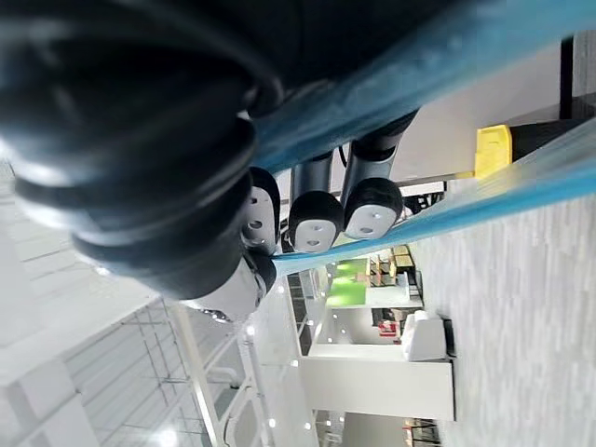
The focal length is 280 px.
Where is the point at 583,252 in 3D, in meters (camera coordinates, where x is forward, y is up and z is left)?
(1.260, -0.079, -1.332)

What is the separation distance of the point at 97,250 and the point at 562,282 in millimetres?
1996

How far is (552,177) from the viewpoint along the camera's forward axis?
0.098m

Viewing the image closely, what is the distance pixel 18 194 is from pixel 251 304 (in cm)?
8.1

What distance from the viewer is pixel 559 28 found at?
0.241 feet

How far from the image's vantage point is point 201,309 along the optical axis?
10.1cm

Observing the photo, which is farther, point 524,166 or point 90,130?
point 524,166

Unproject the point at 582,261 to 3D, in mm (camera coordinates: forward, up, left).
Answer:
(1270, -118, -1339)

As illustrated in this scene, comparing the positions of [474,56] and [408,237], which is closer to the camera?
[474,56]

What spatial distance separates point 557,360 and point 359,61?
215.8 centimetres

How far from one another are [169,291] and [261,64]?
6.3 cm

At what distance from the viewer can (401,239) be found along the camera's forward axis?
137 millimetres

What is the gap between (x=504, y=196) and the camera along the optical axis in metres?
0.104

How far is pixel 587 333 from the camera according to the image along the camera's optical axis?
4.133 feet

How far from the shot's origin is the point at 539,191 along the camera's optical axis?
9.8cm

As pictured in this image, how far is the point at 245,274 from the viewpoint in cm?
10.4

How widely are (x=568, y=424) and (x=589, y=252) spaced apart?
0.930 metres

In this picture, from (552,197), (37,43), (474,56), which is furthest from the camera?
(552,197)

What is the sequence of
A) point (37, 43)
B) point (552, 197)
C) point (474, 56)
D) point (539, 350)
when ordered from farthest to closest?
point (539, 350) → point (552, 197) → point (474, 56) → point (37, 43)

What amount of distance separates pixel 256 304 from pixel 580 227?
177.1 cm

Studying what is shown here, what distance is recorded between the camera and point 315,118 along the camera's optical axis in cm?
7.6

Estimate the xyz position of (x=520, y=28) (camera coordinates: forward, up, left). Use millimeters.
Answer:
(68, 52, -57)
